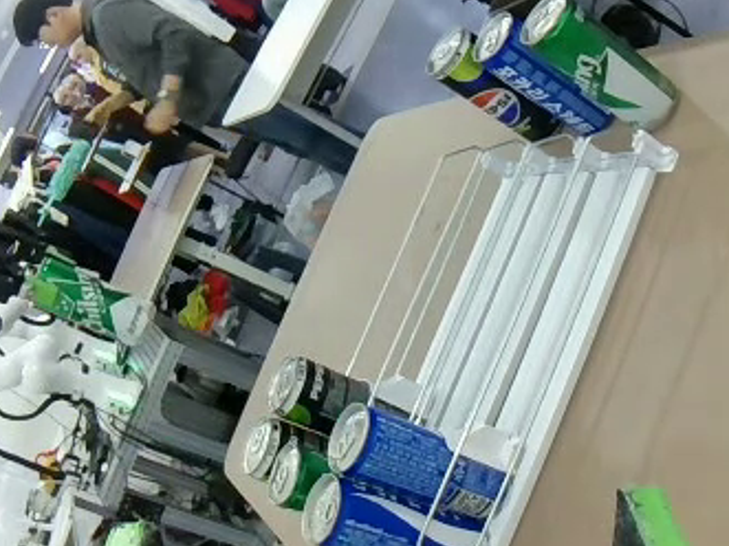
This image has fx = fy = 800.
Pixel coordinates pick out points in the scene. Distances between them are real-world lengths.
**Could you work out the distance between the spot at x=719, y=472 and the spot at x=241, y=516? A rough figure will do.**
2.9 m.

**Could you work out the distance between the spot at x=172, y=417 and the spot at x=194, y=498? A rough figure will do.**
0.4 m.

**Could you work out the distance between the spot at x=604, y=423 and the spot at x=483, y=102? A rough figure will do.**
0.3 m.

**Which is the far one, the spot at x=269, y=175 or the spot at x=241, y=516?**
The spot at x=269, y=175.

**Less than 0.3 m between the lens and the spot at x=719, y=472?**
No.

